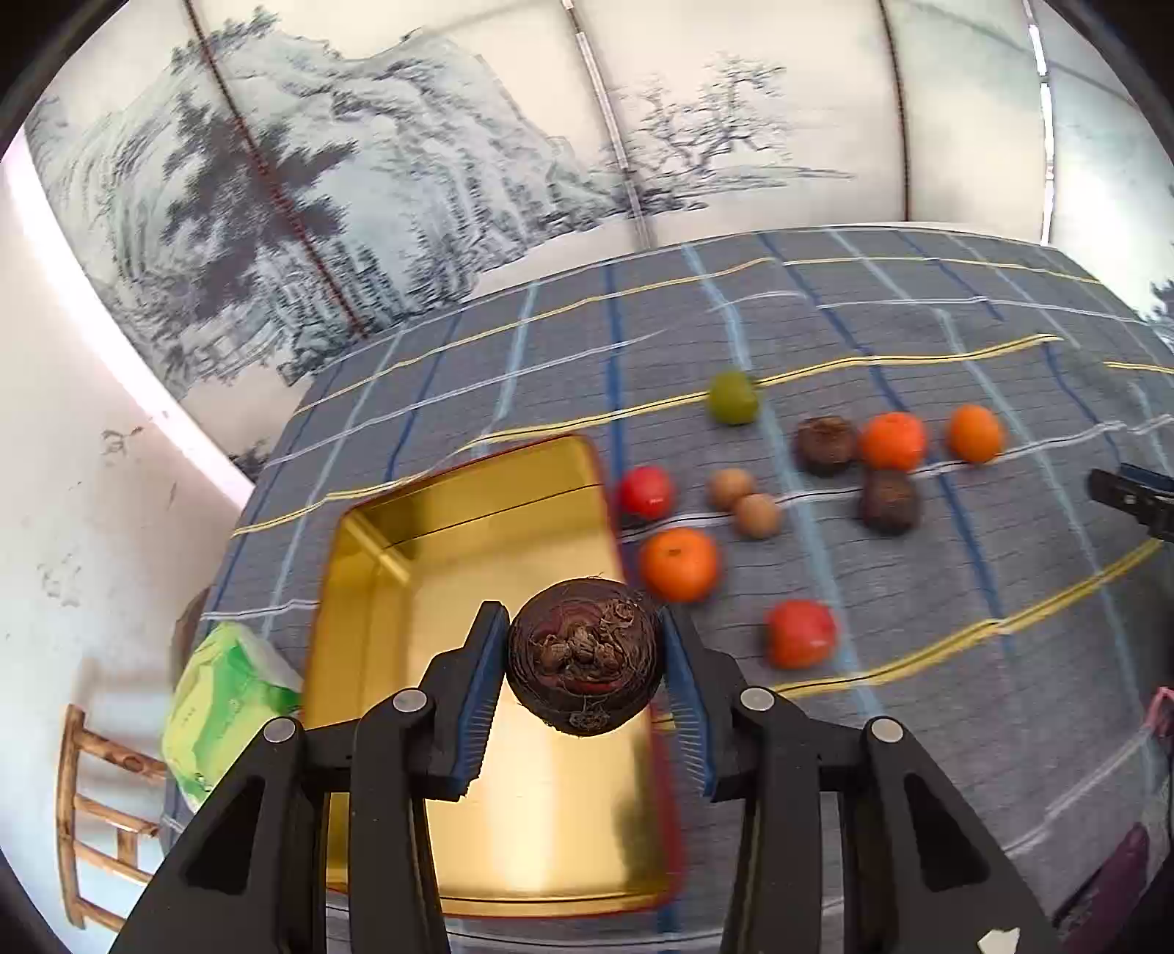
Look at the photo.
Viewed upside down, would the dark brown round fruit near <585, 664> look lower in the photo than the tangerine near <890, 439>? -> no
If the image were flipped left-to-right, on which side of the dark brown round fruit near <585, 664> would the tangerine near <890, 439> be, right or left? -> left
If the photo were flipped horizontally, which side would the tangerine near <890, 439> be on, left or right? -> left
